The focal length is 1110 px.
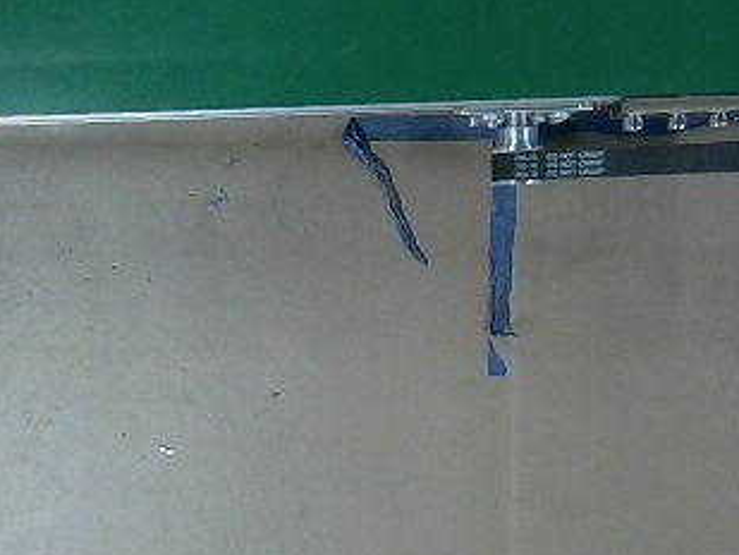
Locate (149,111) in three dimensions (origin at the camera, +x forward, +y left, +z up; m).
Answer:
(0.389, 0.077, 0.058)

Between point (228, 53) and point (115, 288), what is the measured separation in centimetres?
12.7

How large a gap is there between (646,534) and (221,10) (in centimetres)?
26.9

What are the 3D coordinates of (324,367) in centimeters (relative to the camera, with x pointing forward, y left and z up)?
(46.3, 1.9, -3.7)

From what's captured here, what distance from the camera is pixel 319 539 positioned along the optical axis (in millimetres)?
467

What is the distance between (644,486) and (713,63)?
0.582 ft

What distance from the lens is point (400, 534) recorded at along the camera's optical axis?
0.465m

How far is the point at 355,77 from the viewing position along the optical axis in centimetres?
38.5

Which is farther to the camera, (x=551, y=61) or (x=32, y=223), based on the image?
(x=32, y=223)

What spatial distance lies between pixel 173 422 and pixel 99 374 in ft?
0.123

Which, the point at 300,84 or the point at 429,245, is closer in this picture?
the point at 300,84

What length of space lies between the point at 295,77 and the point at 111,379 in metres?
0.162

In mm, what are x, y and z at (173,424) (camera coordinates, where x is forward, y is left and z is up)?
(468, 83, -62)

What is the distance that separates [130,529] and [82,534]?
2.1 centimetres

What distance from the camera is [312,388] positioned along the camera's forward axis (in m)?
0.464

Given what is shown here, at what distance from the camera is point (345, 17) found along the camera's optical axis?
38.5cm

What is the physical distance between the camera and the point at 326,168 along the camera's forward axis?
1.501 feet

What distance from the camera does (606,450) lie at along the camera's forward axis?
459 millimetres

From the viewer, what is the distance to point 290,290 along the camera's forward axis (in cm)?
46.1

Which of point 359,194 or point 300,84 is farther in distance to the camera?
point 359,194

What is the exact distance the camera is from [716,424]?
0.456 metres
